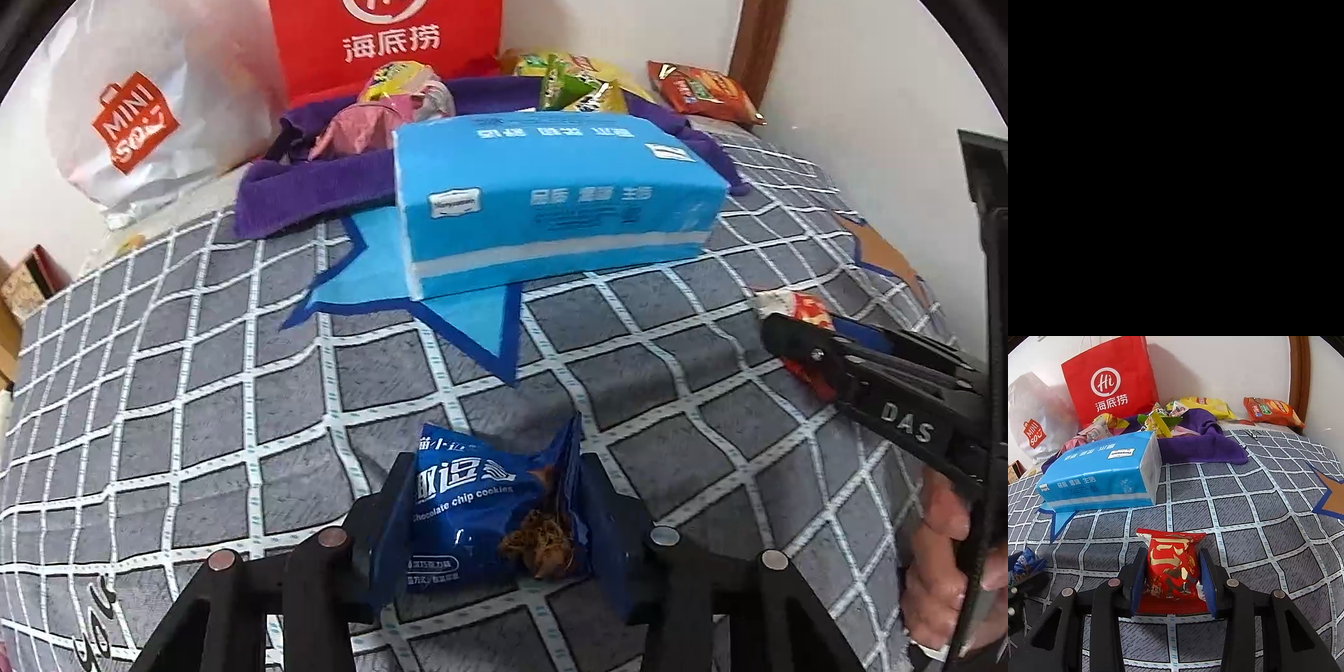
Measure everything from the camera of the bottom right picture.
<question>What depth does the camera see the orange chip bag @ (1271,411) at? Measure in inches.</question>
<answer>13.2</answer>
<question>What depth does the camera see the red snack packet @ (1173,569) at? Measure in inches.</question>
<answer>3.7</answer>
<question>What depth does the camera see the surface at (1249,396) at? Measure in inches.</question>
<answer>15.3</answer>
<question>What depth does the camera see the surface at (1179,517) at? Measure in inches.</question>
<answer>6.0</answer>
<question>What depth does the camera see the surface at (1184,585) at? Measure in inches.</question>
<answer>3.6</answer>
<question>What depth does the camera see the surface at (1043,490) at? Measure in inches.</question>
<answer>5.8</answer>
